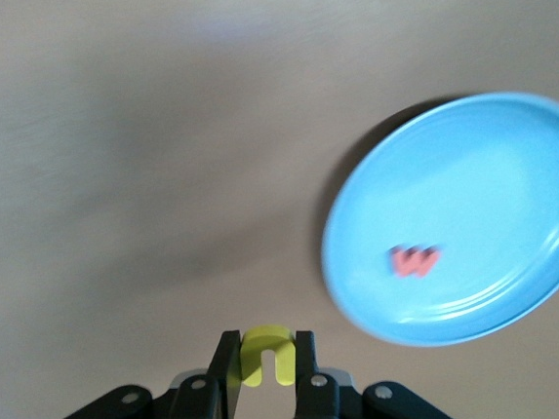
depth at the red letter at 415,262	0.28 meters
measured depth of the blue plate at 486,171	0.26 meters
distance the red letter at 415,262 to the yellow lower-case letter at 268,337	0.17 meters
spatial distance point 134,47 to the blue plate at 486,171	0.24 meters
line length point 358,277 to point 364,106	0.12 meters
measured depth of the yellow lower-case letter at 268,337	0.15 meters
